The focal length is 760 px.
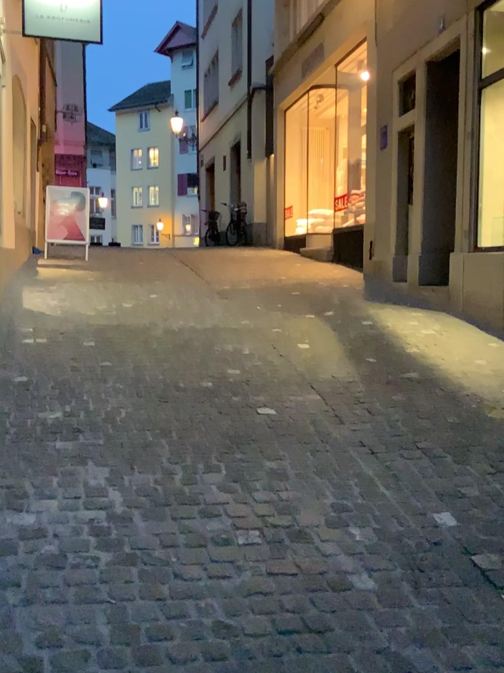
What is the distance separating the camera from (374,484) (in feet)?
10.9

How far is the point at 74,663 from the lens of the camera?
202 centimetres

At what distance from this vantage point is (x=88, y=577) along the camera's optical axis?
96.2 inches

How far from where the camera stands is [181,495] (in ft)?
10.1

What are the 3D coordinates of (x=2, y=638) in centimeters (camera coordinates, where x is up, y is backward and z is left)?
(-82, -211, 68)

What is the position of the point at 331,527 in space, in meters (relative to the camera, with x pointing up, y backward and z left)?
(-0.72, -2.90, -0.30)

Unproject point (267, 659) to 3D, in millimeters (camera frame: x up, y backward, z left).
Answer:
(-873, -2081, -42)

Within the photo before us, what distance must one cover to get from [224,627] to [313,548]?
59cm

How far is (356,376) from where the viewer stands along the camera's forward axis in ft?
16.2

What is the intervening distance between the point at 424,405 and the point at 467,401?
0.90ft

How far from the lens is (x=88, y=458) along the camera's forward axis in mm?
3405

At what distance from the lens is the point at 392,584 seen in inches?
99.2

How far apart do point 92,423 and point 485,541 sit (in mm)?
1996

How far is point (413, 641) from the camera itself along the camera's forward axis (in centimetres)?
222

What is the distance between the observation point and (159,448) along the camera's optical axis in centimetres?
357
